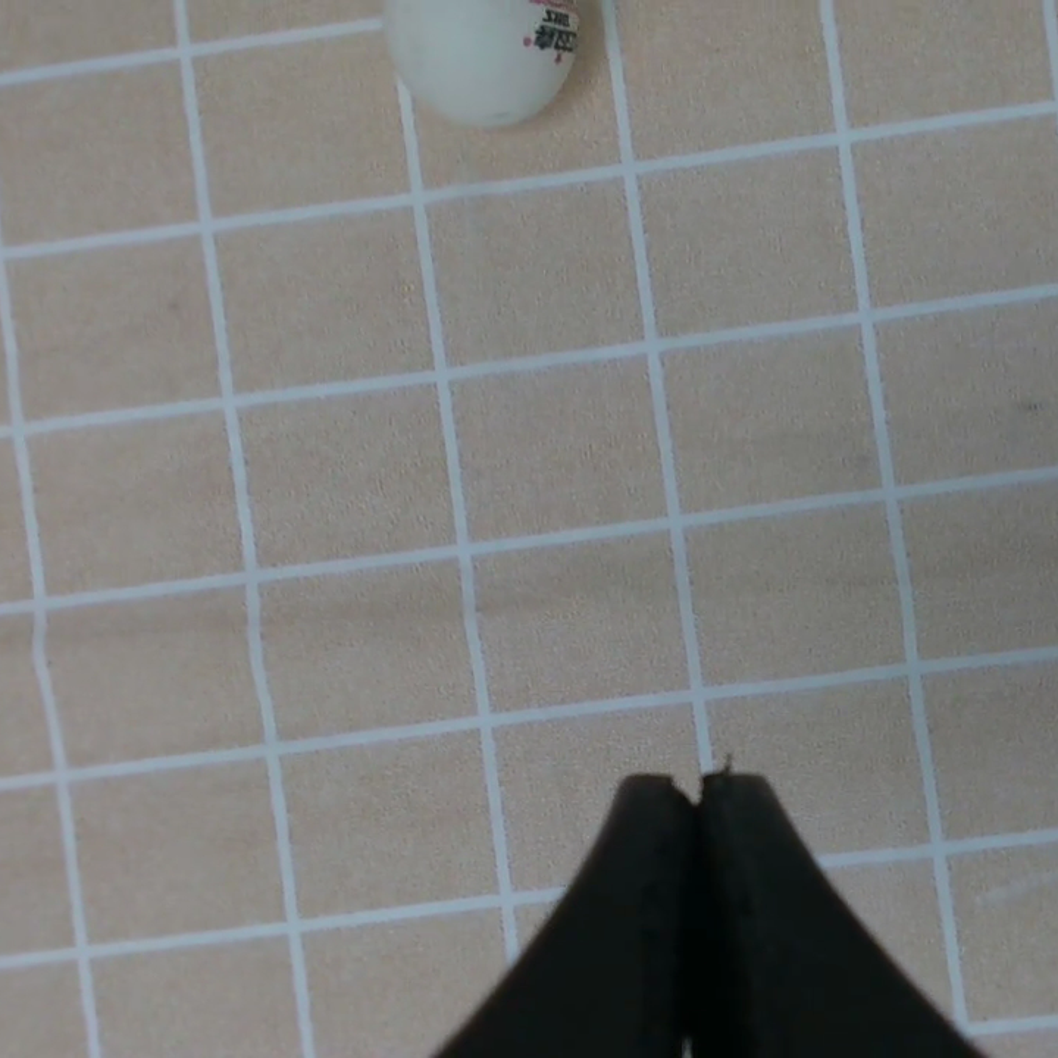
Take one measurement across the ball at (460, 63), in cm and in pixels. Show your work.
Real size ≈ 3.6 cm
Endpoints: (396, 63), (573, 63)
Size in the image = 573 - 396 = 177 px
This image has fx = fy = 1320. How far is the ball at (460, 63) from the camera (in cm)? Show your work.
Distance from the camera = focal length × real size / size in the image = 1320 × 3.6 / 177 = 26.8 cm
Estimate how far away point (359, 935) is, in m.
0.293
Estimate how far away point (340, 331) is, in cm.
29.7
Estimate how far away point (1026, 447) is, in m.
0.291
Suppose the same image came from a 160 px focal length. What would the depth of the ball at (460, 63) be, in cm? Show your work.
Distance from the camera = focal length × real size / size in the image = 160 × 3.6 / 177 = 3.3 cm
